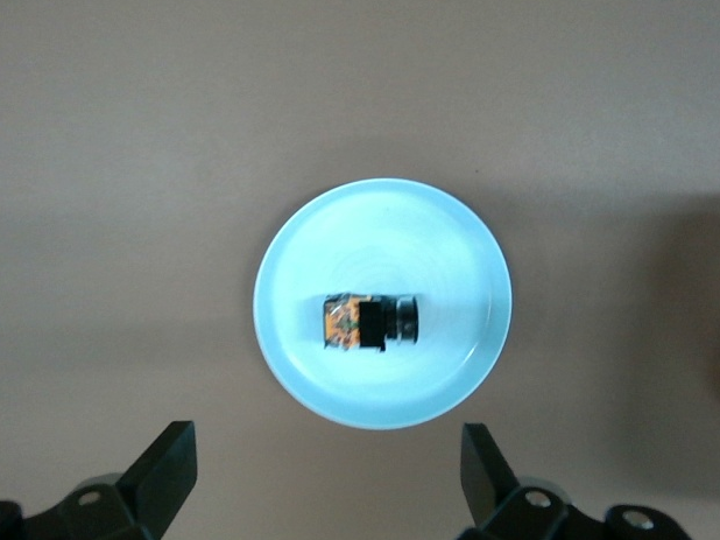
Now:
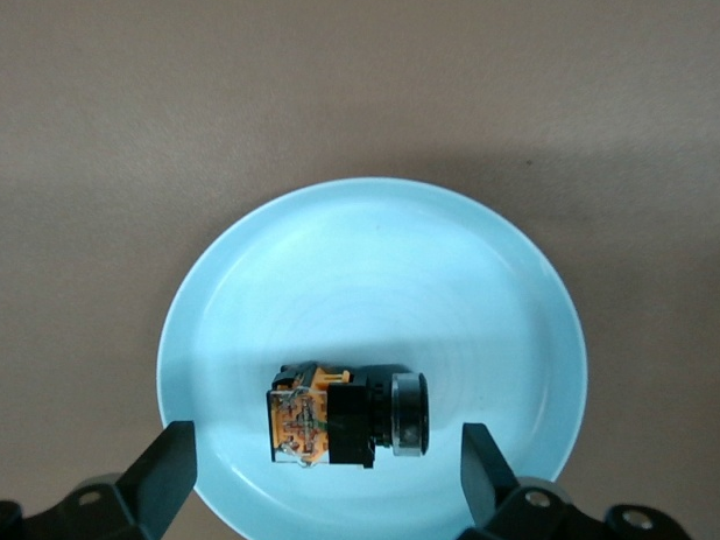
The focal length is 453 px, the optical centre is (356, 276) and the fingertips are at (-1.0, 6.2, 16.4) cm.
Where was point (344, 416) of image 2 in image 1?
[368, 319]
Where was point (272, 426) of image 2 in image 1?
[325, 325]
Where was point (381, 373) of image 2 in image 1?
[389, 296]
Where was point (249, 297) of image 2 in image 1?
[308, 253]
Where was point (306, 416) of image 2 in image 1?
[346, 319]
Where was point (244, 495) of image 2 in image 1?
[301, 377]
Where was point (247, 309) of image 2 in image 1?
[306, 260]
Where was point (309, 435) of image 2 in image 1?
[347, 331]
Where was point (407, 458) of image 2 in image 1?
[405, 346]
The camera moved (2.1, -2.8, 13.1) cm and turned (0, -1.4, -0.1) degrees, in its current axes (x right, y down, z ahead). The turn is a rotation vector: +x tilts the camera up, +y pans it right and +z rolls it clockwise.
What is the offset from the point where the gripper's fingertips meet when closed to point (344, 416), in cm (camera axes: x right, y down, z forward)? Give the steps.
Same point in image 1: (368, 319)
Lens distortion: small
Without the rotation = (368, 319) rotated by (0, 1.4, 0.1) degrees = (379, 319)
Disparity in y = 319 - 416 = -97 px
Pixels from centre = 319 - 276 = 43 px
Depth = (focal length * move down - pixels from centre * move ahead) / disparity = (453 * (-2.8) - 43 * 13.1) / (-97) = (-1268.4 - 563.3) / (-97) = -1831.7 / (-97) = 18.9 cm
Right of the camera = (x - centre x) * depth / focal length = (344 - 356) * 18.9 / 453 = -0.5 cm
Down from the camera = (y - centre y) * depth / focal length = (416 - 276) * 18.9 / 453 = 5.8 cm
From the fingertips = (right, down, depth) - fingertips = (-0.5, 5.8, 18.9) - (-1.0, 6.2, 16.4) = (0.5, -0.4, 2.5) cm
Between the fingers? no
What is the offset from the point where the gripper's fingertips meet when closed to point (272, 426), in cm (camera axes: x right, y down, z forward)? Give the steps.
Same point in image 1: (325, 325)
Lens distortion: small
Without the rotation = (325, 325) rotated by (0, 1.4, 0.1) degrees = (336, 325)
Disparity in y = 325 - 426 = -101 px
Pixels from centre = 325 - 276 = 49 px
Depth = (focal length * move down - pixels from centre * move ahead) / disparity = (453 * (-2.8) - 49 * 13.1) / (-101) = (-1268.4 - 641.9) / (-101) = -1910.3 / (-101) = 18.9 cm
Right of the camera = (x - centre x) * depth / focal length = (272 - 356) * 18.9 / 453 = -3.5 cm
Down from the camera = (y - centre y) * depth / focal length = (426 - 276) * 18.9 / 453 = 6.3 cm
From the fingertips = (right, down, depth) - fingertips = (-3.5, 6.3, 18.9) - (-1.0, 6.2, 16.4) = (-2.5, 0.1, 2.5) cm
Between the fingers? no
